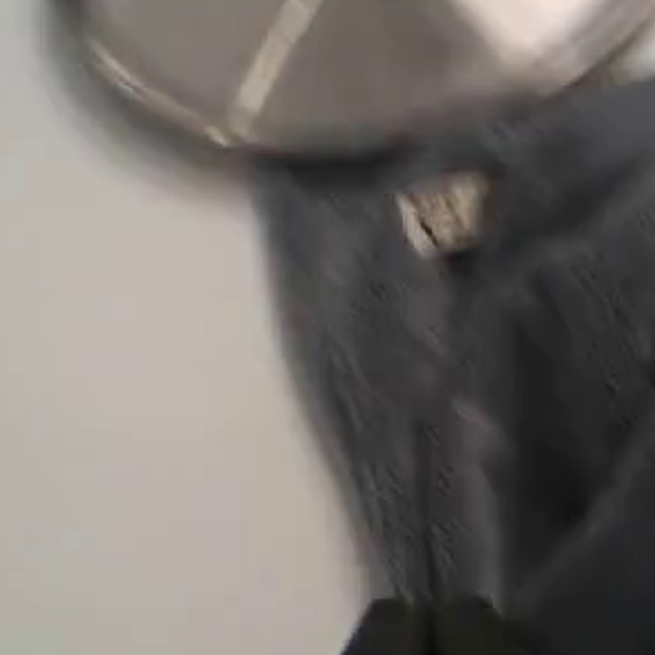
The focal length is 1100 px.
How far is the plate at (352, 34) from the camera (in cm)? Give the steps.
Physical size ≈ 20.4 cm
Opposite edges: (88, 54), (620, 54)
Apparent size = 620 - 88 = 532 px
Depth = focal length · physical size / apparent size = 1100 · 20.4 / 532 = 42.2 cm
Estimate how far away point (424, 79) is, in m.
0.419
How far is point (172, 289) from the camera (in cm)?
39.6
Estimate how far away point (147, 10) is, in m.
0.446
